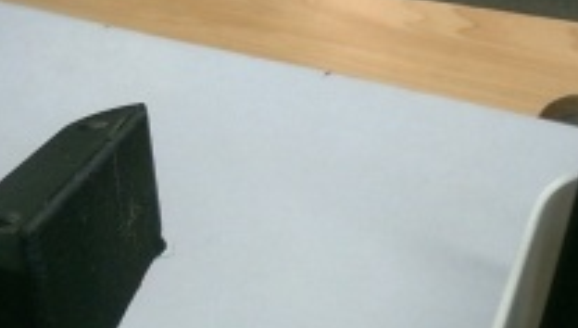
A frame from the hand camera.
The range from the camera to pixel <365, 293> is 28 centimeters.
The distance between the camera and pixel <229, 143> comes out to 37 centimeters.
The distance from the camera to pixel <393, 165> is 32 centimeters.
Seen from the camera, of pixel <354, 259> and pixel <259, 31> the further one is pixel <259, 31>.
